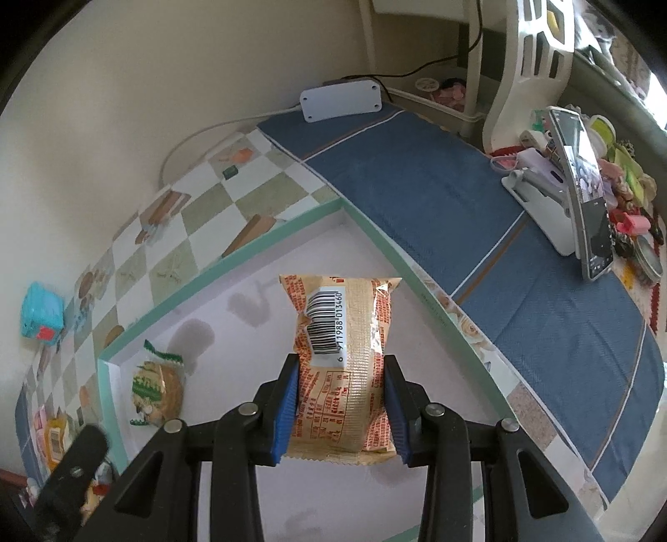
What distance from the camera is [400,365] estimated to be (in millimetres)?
162

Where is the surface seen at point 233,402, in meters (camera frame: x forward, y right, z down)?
(0.167, -0.078, 0.081)

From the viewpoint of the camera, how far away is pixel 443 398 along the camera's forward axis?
0.486ft

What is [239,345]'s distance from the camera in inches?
7.32

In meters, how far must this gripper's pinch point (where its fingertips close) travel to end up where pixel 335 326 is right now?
0.029

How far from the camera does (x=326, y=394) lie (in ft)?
0.325

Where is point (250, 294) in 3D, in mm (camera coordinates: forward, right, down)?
(203, -72, 1)

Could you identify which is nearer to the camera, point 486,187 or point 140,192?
point 486,187

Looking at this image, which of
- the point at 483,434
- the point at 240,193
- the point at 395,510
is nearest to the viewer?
the point at 483,434

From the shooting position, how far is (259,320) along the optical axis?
19.2cm

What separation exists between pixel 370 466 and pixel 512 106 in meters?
0.419

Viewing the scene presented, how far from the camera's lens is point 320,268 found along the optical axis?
0.203 m

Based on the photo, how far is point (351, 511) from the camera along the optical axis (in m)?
0.124

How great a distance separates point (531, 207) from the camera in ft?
0.666

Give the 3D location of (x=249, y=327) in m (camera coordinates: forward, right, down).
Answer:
(0.191, -0.070, 0.026)

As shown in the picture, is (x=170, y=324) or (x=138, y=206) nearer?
(x=170, y=324)

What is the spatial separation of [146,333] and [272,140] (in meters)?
0.298

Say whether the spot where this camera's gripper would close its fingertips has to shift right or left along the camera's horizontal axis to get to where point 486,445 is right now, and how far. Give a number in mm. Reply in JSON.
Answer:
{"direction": "right", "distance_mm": 45}

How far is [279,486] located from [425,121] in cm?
43.9

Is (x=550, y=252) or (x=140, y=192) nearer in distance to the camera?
(x=550, y=252)

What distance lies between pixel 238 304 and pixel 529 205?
303mm

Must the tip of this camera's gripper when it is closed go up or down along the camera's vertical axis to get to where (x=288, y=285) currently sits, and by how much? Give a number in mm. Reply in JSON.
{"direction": "up", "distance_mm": 41}

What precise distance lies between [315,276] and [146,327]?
17.9 cm

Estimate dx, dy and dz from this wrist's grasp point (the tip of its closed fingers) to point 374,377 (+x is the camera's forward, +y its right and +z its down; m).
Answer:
(-0.025, 0.014, -0.001)

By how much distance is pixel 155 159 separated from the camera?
0.274 m

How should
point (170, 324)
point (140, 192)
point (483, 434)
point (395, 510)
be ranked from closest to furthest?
point (483, 434) < point (395, 510) < point (170, 324) < point (140, 192)

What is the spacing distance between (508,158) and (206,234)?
1.215 ft
